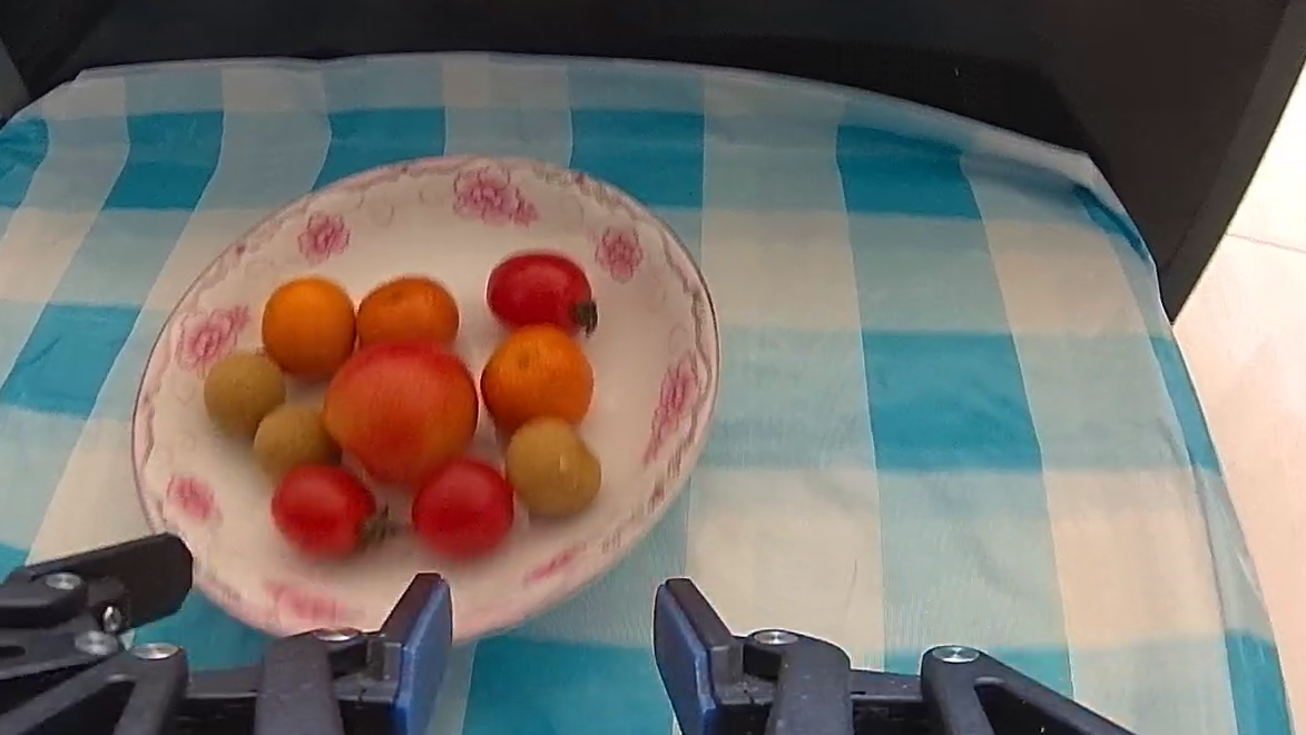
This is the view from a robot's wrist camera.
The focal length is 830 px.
Looking at the yellow-green fruit at pixel 557,477 and the larger orange-red fruit at pixel 403,407, which would be longer if you measured them in real life?
a: the yellow-green fruit
b: the larger orange-red fruit
b
To land on the red cherry tomato at pixel 532,286, should the larger orange-red fruit at pixel 403,407 move up or down on screen?
a: up
b: down
a
To head to the red cherry tomato at pixel 532,286, should the yellow-green fruit at pixel 557,477 move down or up in the image?
a: down
b: up
b
